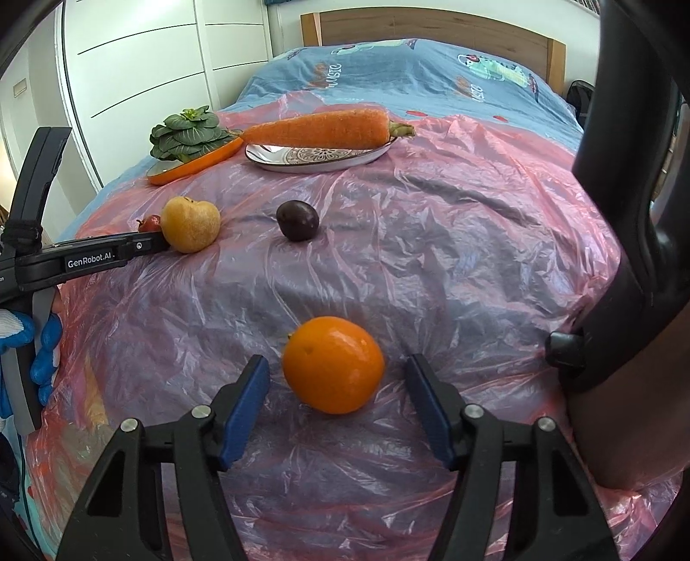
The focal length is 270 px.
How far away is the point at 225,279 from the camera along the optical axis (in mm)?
152

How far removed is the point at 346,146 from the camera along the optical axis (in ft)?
0.845

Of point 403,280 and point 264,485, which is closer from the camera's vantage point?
point 264,485

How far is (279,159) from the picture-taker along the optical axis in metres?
0.268

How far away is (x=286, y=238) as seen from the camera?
17.4 centimetres

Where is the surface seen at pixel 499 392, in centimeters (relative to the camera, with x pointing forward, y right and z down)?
(9.5, 7.2, 4.5)

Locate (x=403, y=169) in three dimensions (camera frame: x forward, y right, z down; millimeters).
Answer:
(217, 60, -108)

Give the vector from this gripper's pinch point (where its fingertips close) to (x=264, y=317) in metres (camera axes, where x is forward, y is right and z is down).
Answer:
(0.003, -0.038, -0.022)

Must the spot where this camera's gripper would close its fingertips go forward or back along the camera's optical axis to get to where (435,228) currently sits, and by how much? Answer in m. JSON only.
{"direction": "forward", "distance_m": 0.024}

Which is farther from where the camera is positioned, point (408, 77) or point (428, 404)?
point (408, 77)

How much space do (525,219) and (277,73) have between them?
112.8 centimetres

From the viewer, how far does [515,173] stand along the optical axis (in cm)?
20.0

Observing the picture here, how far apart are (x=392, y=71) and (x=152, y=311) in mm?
988

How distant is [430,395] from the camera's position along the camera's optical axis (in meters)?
0.082

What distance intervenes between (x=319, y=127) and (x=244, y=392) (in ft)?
0.891

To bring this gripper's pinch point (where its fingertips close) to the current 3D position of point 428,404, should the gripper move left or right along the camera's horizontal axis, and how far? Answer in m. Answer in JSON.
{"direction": "right", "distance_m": 0.030}

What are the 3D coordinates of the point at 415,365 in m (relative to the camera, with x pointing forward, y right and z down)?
(0.099, 0.031, 0.030)

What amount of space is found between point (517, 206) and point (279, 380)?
0.196 metres

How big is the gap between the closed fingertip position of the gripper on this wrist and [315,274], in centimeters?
4.9

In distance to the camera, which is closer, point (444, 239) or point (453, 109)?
point (444, 239)

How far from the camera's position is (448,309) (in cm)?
12.0

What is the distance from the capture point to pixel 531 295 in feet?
0.395

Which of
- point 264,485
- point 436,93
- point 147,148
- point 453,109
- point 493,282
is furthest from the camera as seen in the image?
point 147,148

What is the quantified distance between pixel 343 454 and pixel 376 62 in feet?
3.560

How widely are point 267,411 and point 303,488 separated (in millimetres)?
37

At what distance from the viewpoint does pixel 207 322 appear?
5.27 inches

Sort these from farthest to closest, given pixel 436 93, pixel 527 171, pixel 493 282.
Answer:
pixel 436 93 > pixel 527 171 > pixel 493 282
